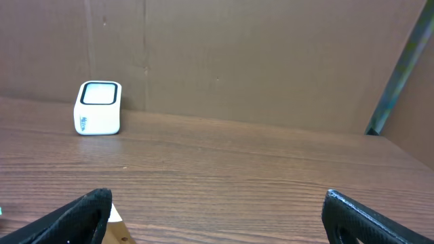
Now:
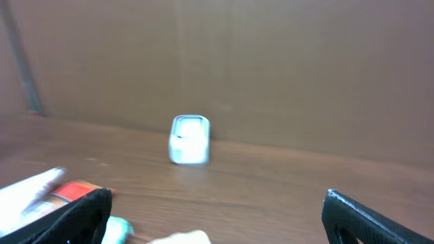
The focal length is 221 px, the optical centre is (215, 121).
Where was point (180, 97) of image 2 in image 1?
[88, 61]
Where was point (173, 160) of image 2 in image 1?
[78, 130]
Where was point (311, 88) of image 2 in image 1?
[231, 56]
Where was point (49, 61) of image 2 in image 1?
out of view
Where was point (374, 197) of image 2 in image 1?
[281, 155]
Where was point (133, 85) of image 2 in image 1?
[21, 41]
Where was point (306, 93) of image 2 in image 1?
[226, 61]
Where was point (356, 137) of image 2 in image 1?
[269, 106]
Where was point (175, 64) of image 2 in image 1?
[80, 18]
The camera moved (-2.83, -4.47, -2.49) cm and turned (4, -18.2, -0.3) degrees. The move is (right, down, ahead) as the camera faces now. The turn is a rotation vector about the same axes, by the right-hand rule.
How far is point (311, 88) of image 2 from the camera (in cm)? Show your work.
Match in image 1: (231, 56)
Lens distortion: small
With the camera's turn undone = (231, 56) rotated by (-4, 18.2, 0.3) degrees = (305, 69)
Shift in y = 69 - 88 = -19 px
Pixels from centre = 69 - 121 = -52 px
Depth = (focal length × move down - pixels from centre × move ahead) / shift = (221 × (-4.47) - (-52) × (-2.49)) / (-19) = (-987.87 - 129.48) / (-19) = -1117.35 / (-19) = 58.8 cm
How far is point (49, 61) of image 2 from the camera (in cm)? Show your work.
Match in image 1: out of view, so can't triangulate
Depth by eye ≈ 81.6 cm
